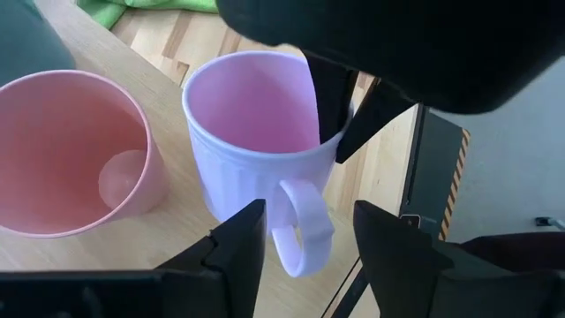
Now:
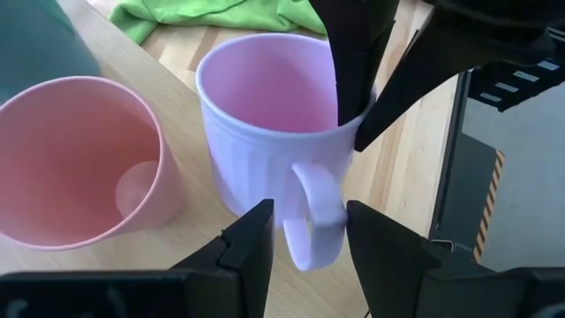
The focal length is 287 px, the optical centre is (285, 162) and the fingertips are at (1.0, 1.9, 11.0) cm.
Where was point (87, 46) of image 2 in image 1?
[56, 32]
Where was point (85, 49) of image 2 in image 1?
[54, 36]
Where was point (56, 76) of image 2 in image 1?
[35, 69]
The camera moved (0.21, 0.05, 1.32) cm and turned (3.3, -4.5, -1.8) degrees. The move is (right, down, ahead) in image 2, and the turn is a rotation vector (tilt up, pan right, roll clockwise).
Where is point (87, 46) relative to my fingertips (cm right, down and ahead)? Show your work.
Match in image 1: (56, 32)
Lens distortion: small
Without the rotation = (56, 32) rotated by (-3.3, 4.5, 1.8) degrees = (99, 52)
Parallax in x = 99 − 87 = 12 px
Pixels from centre = 99 − 285 = -186 px
Depth = (focal length × move right − pixels from centre × move ahead) ÷ parallax = (287 × 0.21 − (-186) × 1.32) ÷ 12 = (60.27 − (-245.52)) ÷ 12 = 305.79 ÷ 12 = 25.5 cm
Right of the camera ≈ -17.8 cm
Down from the camera ≈ -10.4 cm
Offset = (right, down, depth) − fingertips = (-17.8, -10.4, 25.5) − (1.0, 1.9, 11.0) = (-18.8, -12.3, 14.5) cm
Between the fingers? no
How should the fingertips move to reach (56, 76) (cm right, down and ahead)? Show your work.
Match in image 1: (35, 69)
Lens distortion: too large to triangulate
Depth by eye ≈ 19.6 cm
Right of the camera ≈ -15.9 cm
Down from the camera ≈ -6.0 cm
Offset = (right, down, depth) − fingertips = (-15.9, -6.0, 19.6) − (1.0, 1.9, 11.0) = (-16.9, -7.9, 8.6) cm
Between the fingers? no
